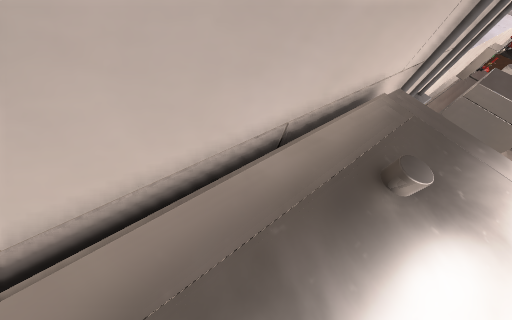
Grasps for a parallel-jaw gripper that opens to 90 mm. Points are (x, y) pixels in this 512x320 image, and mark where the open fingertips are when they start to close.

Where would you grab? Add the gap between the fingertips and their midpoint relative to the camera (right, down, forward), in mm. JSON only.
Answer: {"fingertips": [[380, 159], [422, 201]], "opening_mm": 62, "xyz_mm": [174, 23, 225]}

